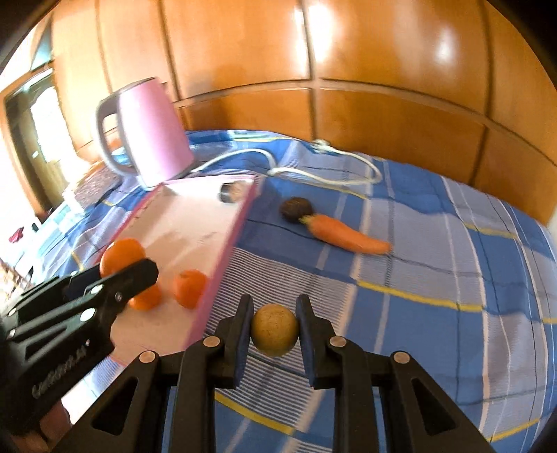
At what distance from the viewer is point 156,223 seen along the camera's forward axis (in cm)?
30.7

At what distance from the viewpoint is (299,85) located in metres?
0.367

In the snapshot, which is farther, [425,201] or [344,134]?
[344,134]

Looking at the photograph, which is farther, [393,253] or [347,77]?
[347,77]

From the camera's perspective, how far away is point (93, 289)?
0.078m

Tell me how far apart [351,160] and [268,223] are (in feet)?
0.737

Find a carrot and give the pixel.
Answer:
(348, 236)

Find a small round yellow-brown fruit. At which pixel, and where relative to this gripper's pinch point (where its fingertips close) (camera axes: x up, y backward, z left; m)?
[275, 329], offset (-0.004, 0.034, 0.000)

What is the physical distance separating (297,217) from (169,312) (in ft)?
0.626

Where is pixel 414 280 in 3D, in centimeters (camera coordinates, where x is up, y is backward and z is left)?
(-4.1, -19.8, -15.6)

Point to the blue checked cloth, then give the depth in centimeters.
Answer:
[435,279], 19.3 centimeters

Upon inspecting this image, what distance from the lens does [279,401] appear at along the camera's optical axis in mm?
133

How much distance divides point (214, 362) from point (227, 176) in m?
0.303

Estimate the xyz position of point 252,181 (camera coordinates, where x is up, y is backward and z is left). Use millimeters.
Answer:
(93, -311, 32)

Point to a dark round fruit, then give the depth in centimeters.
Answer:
(296,208), 27.3 centimeters

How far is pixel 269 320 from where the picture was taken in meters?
0.098

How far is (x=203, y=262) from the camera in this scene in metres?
0.242

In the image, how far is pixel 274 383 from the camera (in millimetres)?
145

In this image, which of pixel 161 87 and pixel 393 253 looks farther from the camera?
pixel 161 87

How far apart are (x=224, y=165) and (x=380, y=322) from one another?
39.5 centimetres

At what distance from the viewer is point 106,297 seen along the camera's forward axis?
0.078 meters
